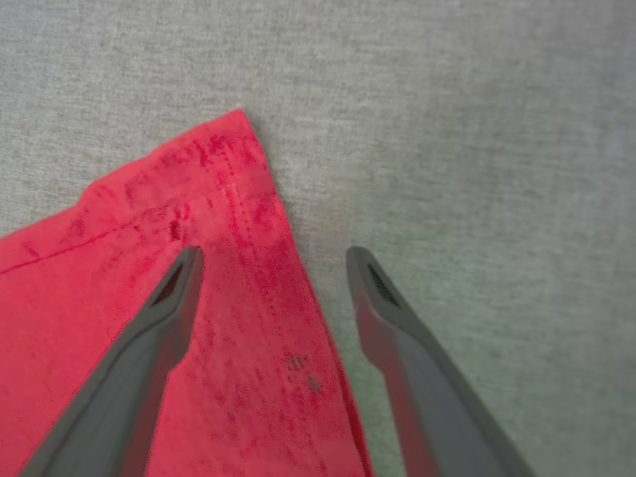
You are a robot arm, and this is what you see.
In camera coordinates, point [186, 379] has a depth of 11.5 cm.
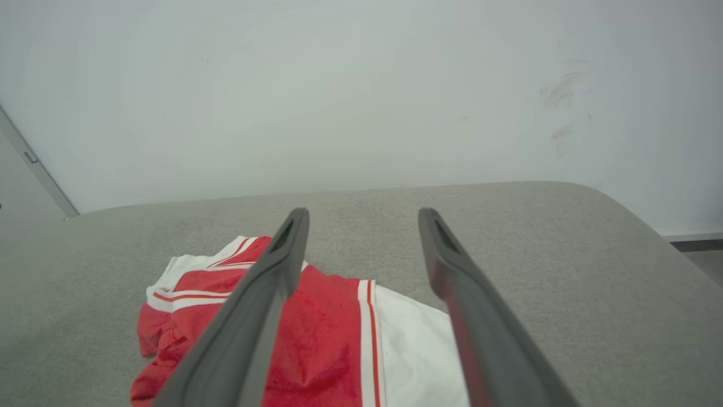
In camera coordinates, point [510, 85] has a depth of 54.8 cm.
